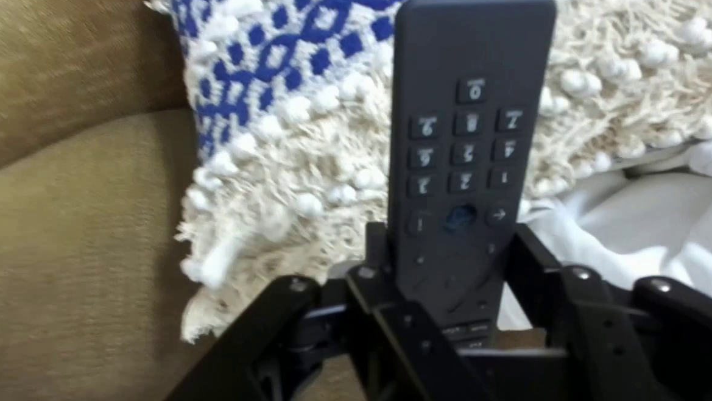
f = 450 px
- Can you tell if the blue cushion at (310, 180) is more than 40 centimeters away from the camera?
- No
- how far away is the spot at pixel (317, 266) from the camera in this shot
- 27.0 centimeters or so.
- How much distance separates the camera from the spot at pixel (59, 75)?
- 56.3 centimeters.
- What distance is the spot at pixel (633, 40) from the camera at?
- Close to 23.0 centimeters.
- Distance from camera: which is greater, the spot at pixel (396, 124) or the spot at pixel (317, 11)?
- The spot at pixel (317, 11), I'd say.
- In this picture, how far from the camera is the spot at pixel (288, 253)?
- The spot at pixel (288, 253) sits about 27.7 centimeters away.
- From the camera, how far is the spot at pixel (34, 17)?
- 52.1 centimeters or so.
